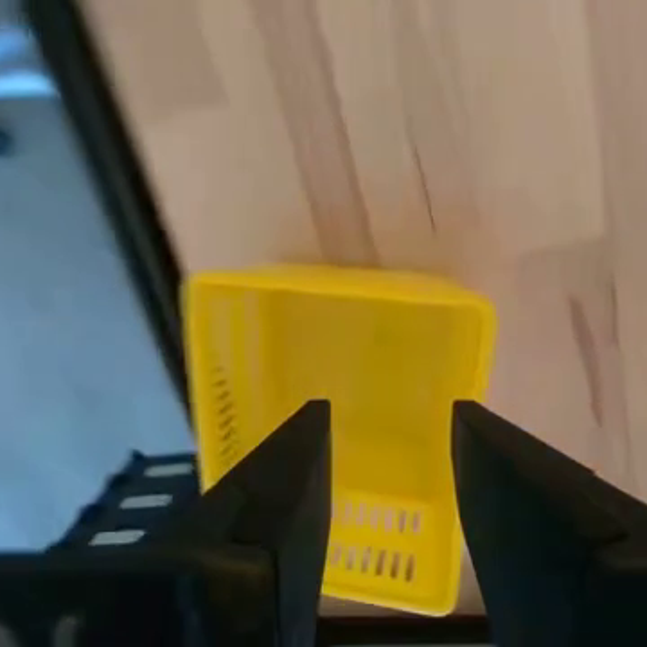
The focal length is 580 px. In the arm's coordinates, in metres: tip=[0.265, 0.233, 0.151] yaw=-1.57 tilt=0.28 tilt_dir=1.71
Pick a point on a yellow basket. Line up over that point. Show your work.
Yellow basket: at (367, 338)
Where the gripper would land: (465, 226)
Gap right in the image ~ -0.042 m
Gap up in the image ~ -0.057 m
Image right, in the arm's axes = (cos(yaw), sin(yaw)) = (cos(-1.57), sin(-1.57)) = (0.001, -1.000)
Image up, in the arm's axes = (-sin(yaw), cos(yaw)) = (1.000, 0.001)
Move = gap right * image right + gap up * image up = -0.042 * (0.001, -1.000) + (-0.057) * (1.000, 0.001) = (-0.057, 0.042) m
Goal = tip + move = (0.265, 0.233) + (-0.057, 0.042) = (0.208, 0.275) m
Distance to move = sqrt((-0.057)**2 + 0.042**2) = 0.071 m
Lined up before moving (within 0.02 m)? 0.071 >= 0.02, so no
